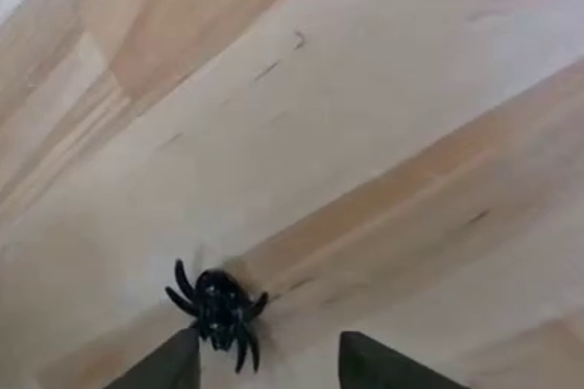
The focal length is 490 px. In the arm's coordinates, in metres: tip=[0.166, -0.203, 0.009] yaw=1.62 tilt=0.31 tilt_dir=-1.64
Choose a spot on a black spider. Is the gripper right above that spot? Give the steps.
Black spider: at (216, 301)
Going straight down, the gripper lands at: (289, 316)
Offset right in the image: about -0.019 m
Offset up in the image: about 0.003 m
Image right, in the arm's axes = (cos(yaw), sin(yaw)) = (cos(1.62), sin(1.62)) = (-0.049, 0.999)
Image up, in the arm's axes = (-sin(yaw), cos(yaw)) = (-0.999, -0.049)
Move = offset right * image right + offset up * image up = -0.019 * (-0.049, 0.999) + 0.003 * (-0.999, -0.049) = (-0.002, -0.019) m
Target = tip + move = (0.166, -0.203) + (-0.002, -0.019) = (0.164, -0.222) m
Distance to move = sqrt((-0.002)^2 + (-0.019)^2) = 0.019 m
Lined up (within 0.02 m)? 0.019 < 0.02, so yes
